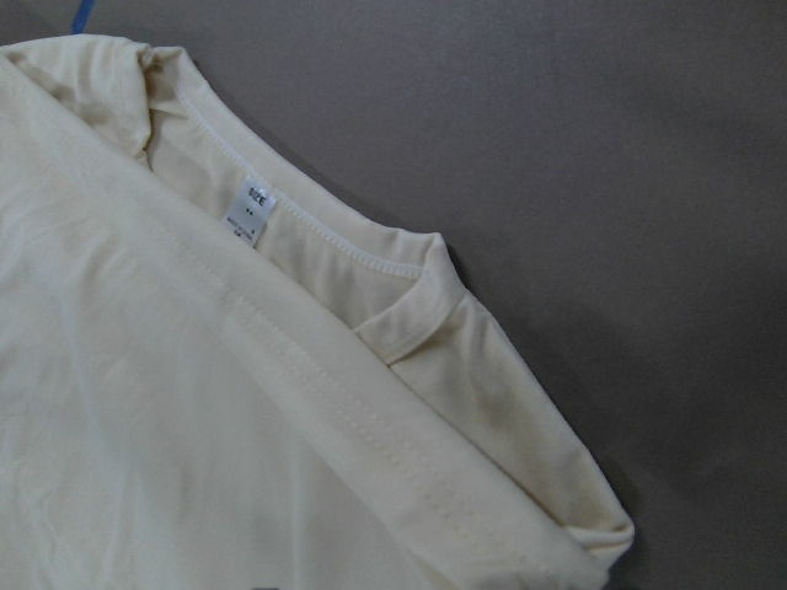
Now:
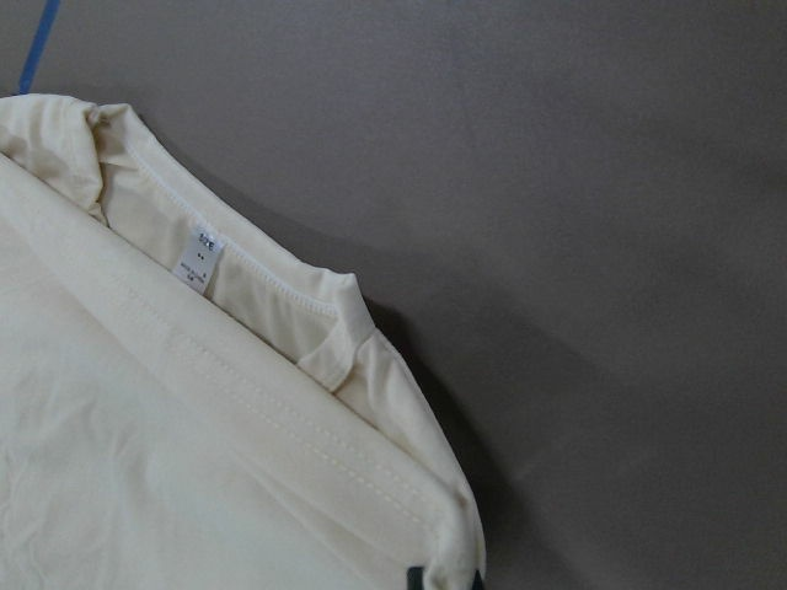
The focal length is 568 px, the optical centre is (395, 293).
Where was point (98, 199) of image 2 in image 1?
[145, 147]
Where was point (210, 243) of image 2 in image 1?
[262, 198]
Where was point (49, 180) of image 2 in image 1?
[96, 125]
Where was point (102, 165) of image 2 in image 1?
[152, 111]
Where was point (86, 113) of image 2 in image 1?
[139, 54]
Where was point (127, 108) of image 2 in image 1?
[181, 52]
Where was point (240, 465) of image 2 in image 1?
[275, 435]
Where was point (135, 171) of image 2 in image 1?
[185, 119]
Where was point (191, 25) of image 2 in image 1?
out of view
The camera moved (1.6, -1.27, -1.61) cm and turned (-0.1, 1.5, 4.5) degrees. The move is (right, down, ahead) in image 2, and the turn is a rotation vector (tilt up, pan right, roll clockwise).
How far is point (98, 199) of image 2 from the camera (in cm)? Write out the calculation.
Match in image 1: (145, 147)
Lens distortion: small
With the camera's turn undone = (145, 147) rotated by (0.1, -1.5, -4.5) degrees = (116, 165)
Disparity in y = 165 - 199 = -34 px
Pixels from centre = 165 - 293 = -128 px
Depth = (focal length · move down - pixels from centre · move ahead) / disparity = (568 · (-1.27) - (-128) · (-1.61)) / (-34) = (-721.36 - 206.08) / (-34) = -927.44 / (-34) = 27.3 cm
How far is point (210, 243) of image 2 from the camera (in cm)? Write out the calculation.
Match in image 1: (262, 198)
Lens distortion: small
With the camera's turn undone = (262, 198) rotated by (0.1, -1.5, -4.5) degrees = (239, 208)
Disparity in y = 208 - 243 = -35 px
Pixels from centre = 208 - 293 = -85 px
Depth = (focal length · move down - pixels from centre · move ahead) / disparity = (568 · (-1.27) - (-85) · (-1.61)) / (-35) = (-721.36 - 136.85) / (-35) = -858.21 / (-35) = 24.5 cm
